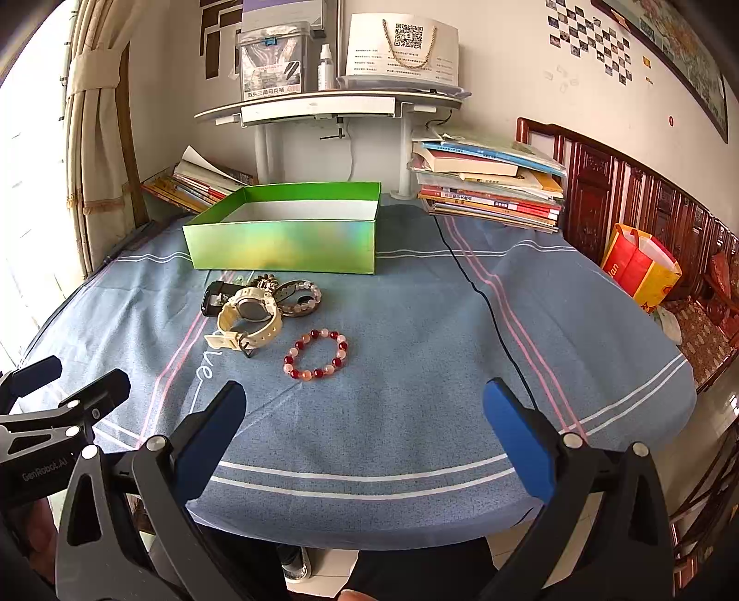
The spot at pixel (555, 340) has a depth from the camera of 26 cm.
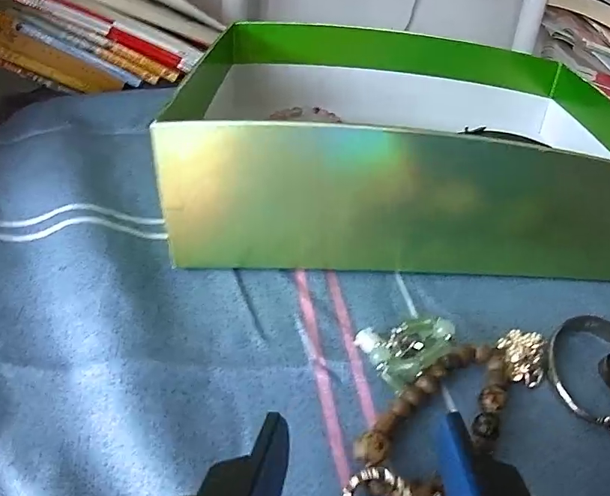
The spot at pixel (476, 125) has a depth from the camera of 35 cm.
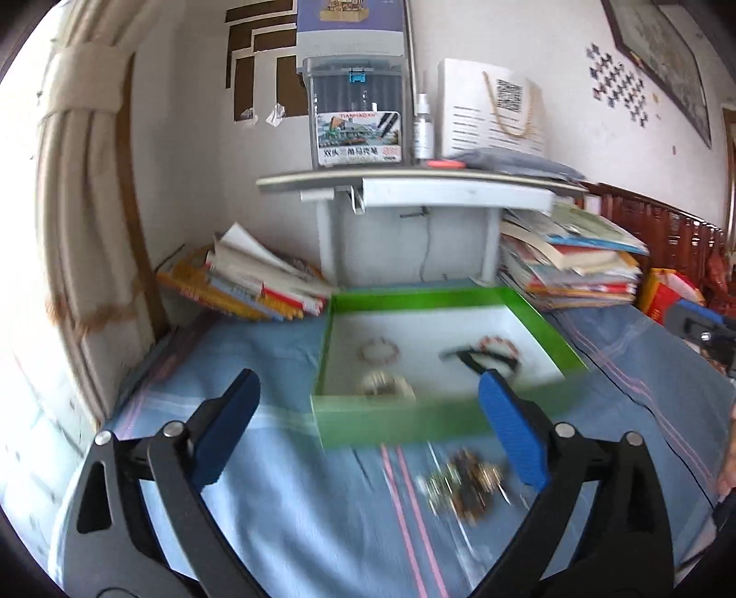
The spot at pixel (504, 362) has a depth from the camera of 31 cm.
